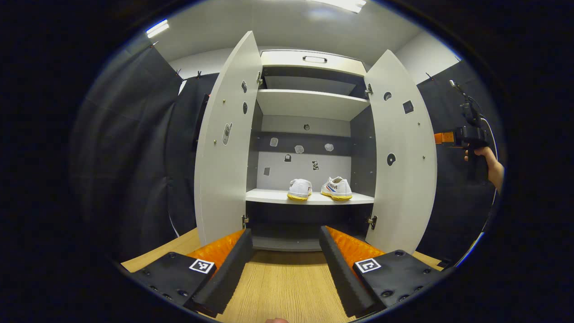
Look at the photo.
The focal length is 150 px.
Q: The surface at (319, 265) — depth?
1) 44.3 cm
2) 29.1 cm
A: 1
Q: Tell me the distance from the camera to the surface at (386, 189).
1) 39.1 cm
2) 64.5 cm
3) 23.7 cm
4) 106.2 cm
A: 1
Q: What's the camera's distance to the surface at (362, 69)?
1) 47.7 cm
2) 77.4 cm
A: 1
